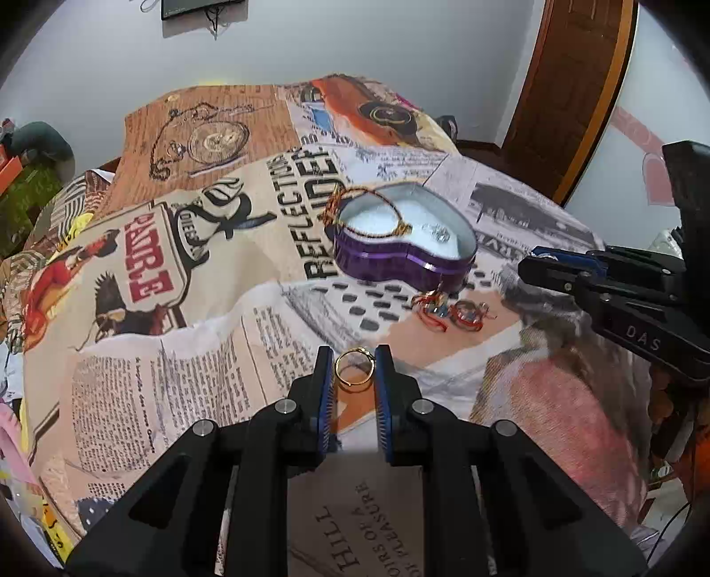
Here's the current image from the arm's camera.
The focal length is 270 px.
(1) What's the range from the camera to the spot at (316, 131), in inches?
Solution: roughly 17.7 in
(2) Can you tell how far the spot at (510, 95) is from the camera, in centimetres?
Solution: roughly 146.4 cm
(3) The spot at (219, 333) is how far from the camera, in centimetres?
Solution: roughly 15.6 cm
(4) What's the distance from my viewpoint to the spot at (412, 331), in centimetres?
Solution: roughly 15.8 cm
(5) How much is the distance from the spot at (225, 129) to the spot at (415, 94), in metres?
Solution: roughly 1.409 m
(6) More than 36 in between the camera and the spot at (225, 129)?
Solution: no
